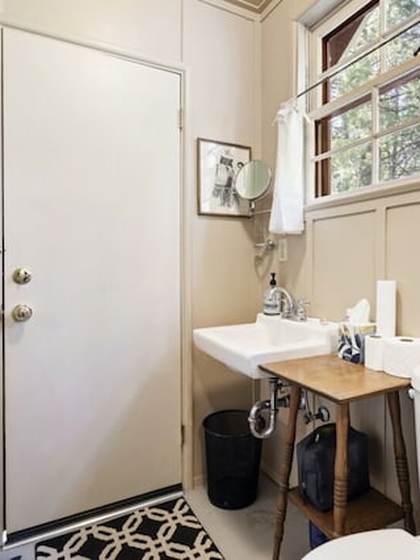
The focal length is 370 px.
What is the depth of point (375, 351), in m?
1.216
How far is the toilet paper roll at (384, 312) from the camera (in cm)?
129.2
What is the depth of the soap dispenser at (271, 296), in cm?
178.4
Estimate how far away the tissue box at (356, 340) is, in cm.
131.8
